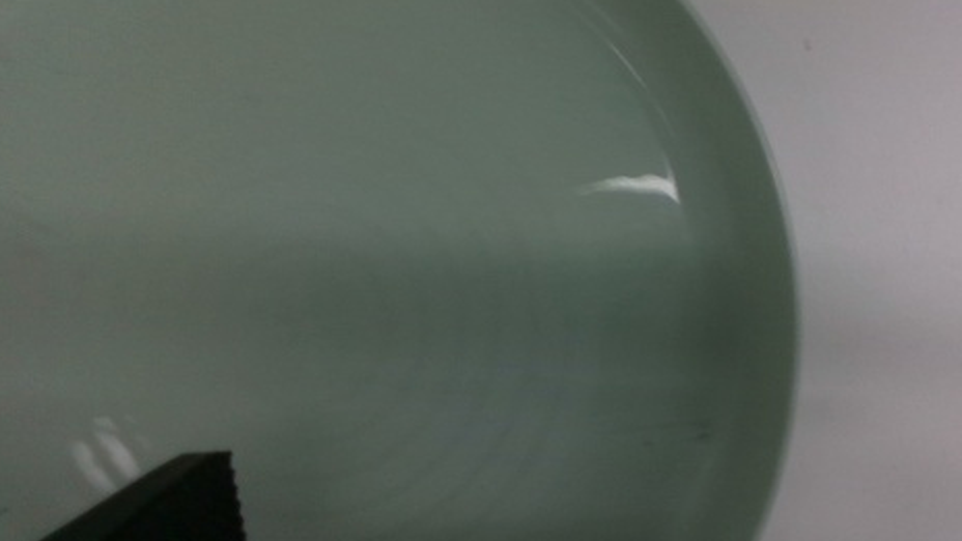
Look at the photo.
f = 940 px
How far apart are the jaw tips and the green bowl seen at [359, 231]? -> 97 mm
